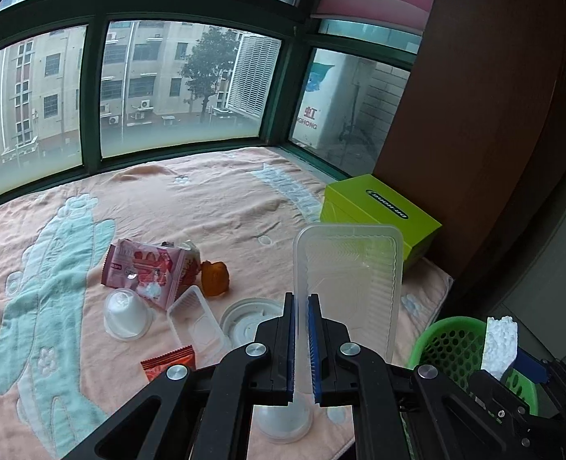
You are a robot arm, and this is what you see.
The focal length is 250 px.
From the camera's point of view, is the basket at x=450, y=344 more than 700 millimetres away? nope
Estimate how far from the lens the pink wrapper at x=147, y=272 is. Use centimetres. around 29.4 centimetres
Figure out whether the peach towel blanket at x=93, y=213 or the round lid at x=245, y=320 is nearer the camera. the round lid
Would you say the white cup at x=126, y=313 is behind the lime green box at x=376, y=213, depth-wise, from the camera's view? nope
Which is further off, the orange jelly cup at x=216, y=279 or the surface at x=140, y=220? the surface at x=140, y=220
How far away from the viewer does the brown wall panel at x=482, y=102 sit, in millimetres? around 317 millimetres
